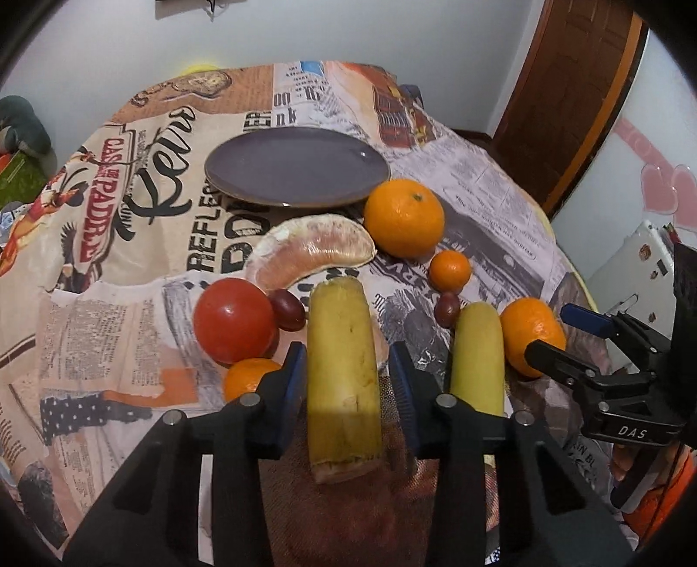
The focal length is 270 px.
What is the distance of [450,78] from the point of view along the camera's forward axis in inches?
51.05

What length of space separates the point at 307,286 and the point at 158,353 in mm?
115

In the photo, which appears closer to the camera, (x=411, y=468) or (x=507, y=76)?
(x=411, y=468)

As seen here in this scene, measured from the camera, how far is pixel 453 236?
0.246 m

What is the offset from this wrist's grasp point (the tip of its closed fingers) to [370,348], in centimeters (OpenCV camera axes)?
(1.1, 0.0, 0.4)

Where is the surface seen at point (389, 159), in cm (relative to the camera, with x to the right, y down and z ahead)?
(5.0, -14.9, 30.4)

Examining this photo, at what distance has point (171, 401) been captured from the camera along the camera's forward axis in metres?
0.119

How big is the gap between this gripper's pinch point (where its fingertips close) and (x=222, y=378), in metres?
0.077

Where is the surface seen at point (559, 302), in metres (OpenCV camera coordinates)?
(0.223, 0.023, 0.220)

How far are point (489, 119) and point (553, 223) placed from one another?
49.80 inches

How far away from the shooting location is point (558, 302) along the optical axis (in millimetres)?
220

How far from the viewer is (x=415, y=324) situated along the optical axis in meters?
0.178

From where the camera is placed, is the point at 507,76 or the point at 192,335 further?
the point at 507,76

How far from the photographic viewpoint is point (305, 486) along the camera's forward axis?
0.103 meters

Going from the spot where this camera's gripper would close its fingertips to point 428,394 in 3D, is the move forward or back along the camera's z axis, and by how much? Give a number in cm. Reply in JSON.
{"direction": "back", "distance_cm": 4.9}

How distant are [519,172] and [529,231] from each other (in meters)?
1.944

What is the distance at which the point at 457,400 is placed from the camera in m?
0.075

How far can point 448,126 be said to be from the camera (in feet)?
5.515

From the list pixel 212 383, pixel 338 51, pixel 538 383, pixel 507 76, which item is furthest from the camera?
pixel 507 76

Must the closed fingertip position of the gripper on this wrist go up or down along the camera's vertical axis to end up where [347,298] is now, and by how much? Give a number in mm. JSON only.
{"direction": "up", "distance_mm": 25}

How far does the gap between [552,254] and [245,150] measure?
0.389m

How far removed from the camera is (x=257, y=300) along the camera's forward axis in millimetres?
141

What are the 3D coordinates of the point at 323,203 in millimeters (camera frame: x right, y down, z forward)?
(-20, -62, 206)

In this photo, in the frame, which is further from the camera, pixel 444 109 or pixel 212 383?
pixel 444 109

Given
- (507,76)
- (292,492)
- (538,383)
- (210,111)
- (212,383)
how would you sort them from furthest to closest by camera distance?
(507,76), (210,111), (538,383), (212,383), (292,492)

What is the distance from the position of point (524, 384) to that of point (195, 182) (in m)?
0.353

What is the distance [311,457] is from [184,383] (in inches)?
3.43
